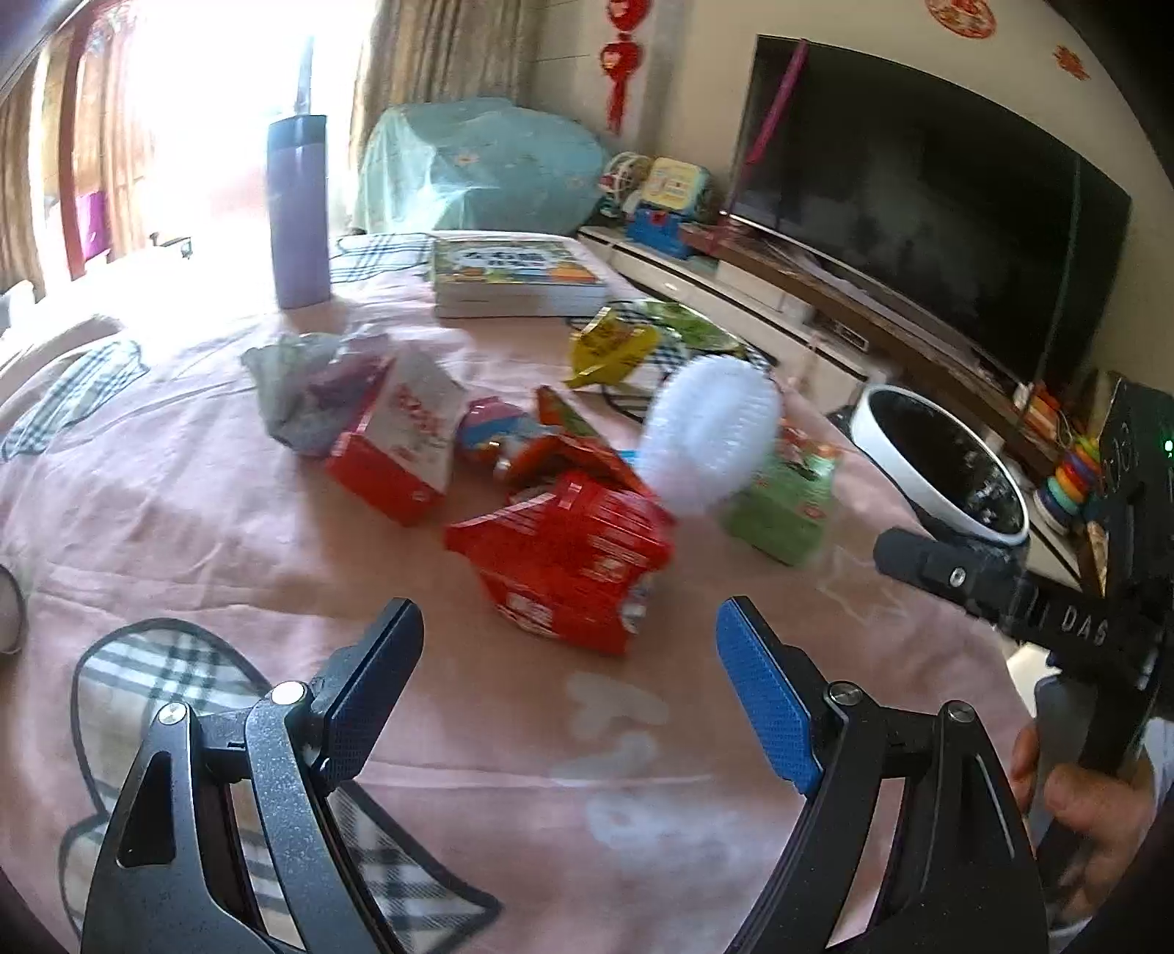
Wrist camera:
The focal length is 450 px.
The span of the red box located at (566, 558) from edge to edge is 7.0 centimeters.
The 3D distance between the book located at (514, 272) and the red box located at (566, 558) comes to 32.8 centimeters.
